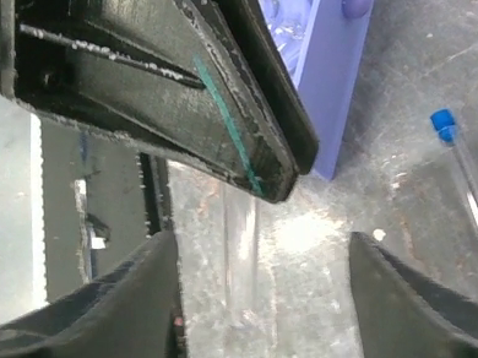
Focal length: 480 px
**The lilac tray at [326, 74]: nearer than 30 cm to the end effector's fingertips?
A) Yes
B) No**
A

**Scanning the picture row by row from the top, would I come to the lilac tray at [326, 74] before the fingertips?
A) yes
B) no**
A

